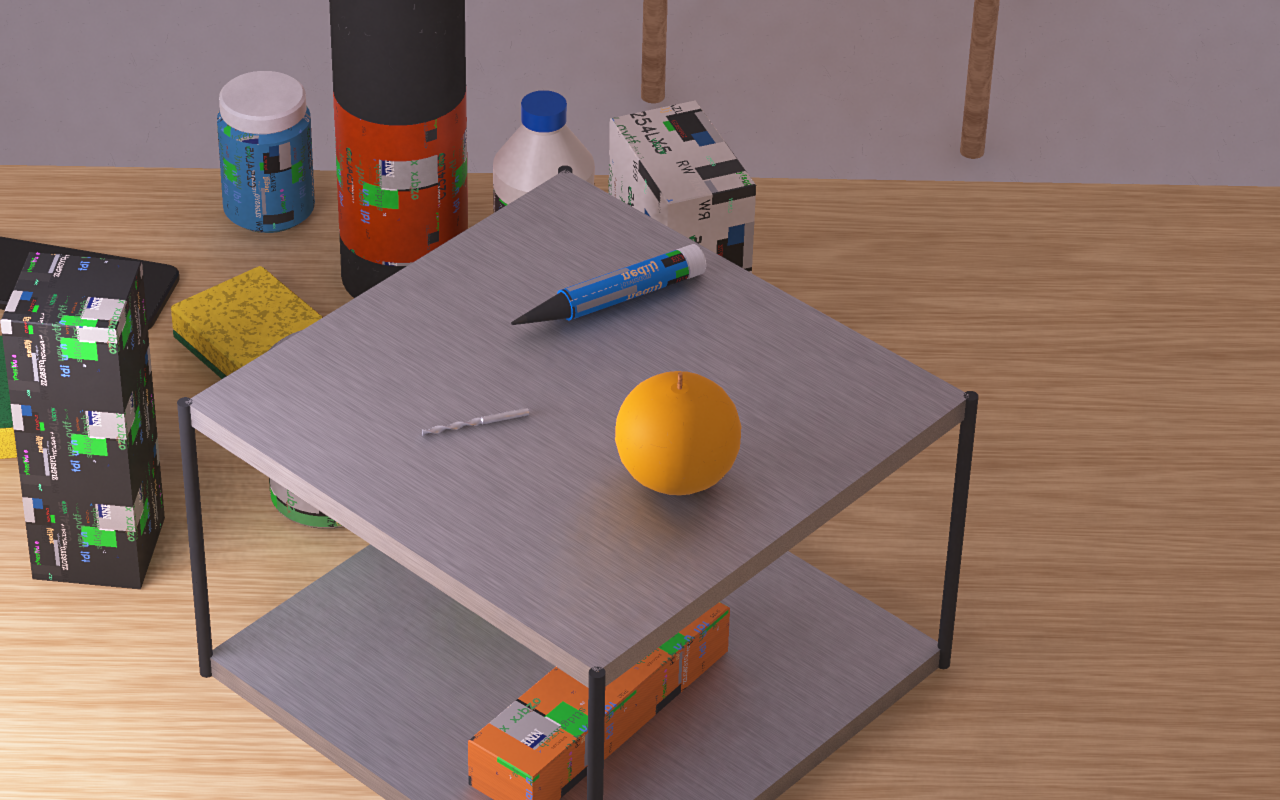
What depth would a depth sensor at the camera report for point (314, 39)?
4.13 m
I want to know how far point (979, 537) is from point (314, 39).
2.09 m
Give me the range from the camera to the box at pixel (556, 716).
1.98 m
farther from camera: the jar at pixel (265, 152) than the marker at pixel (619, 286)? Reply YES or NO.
YES
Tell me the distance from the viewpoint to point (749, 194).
2.20 m
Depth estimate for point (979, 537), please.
2.19 m
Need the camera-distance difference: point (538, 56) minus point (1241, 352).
1.77 m
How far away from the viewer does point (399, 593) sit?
2.12 m
